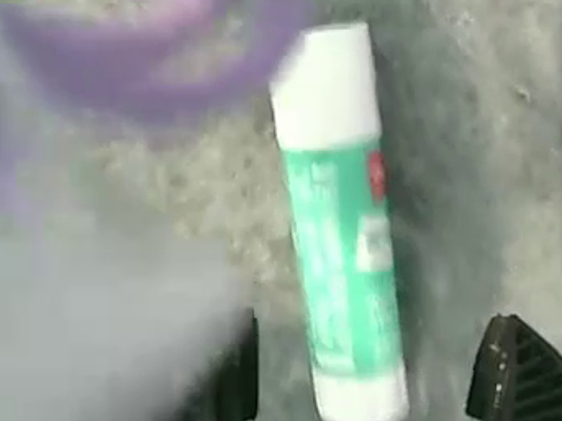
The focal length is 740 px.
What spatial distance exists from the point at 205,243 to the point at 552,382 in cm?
8.1

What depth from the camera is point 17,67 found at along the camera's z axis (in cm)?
14.7

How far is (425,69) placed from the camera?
0.486ft

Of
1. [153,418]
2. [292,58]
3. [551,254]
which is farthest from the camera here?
[551,254]

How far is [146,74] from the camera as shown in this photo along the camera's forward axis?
0.15 meters

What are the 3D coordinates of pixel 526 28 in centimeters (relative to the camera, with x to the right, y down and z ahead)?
(4.9, -3.6, 14.4)

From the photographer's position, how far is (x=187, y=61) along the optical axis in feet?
0.50

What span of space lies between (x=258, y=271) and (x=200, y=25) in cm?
5.4

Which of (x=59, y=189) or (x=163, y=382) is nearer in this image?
(x=163, y=382)

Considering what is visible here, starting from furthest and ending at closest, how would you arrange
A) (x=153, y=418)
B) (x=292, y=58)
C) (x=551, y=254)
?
1. (x=551, y=254)
2. (x=292, y=58)
3. (x=153, y=418)

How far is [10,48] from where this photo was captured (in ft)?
0.48

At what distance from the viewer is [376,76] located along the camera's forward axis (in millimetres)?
149

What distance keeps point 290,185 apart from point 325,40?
0.03 meters

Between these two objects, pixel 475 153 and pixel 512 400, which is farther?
pixel 475 153

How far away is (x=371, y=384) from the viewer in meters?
0.15

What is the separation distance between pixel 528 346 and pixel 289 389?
6.9cm

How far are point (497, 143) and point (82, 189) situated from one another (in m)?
0.09

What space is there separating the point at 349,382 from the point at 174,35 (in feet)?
0.26

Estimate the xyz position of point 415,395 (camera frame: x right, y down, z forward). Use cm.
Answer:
(3.1, 4.3, 17.0)

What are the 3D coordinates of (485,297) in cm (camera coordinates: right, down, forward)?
(4.5, 1.9, 16.1)

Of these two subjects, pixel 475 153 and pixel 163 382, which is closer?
pixel 163 382

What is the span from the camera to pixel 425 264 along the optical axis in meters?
0.16

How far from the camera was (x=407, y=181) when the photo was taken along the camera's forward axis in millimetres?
155
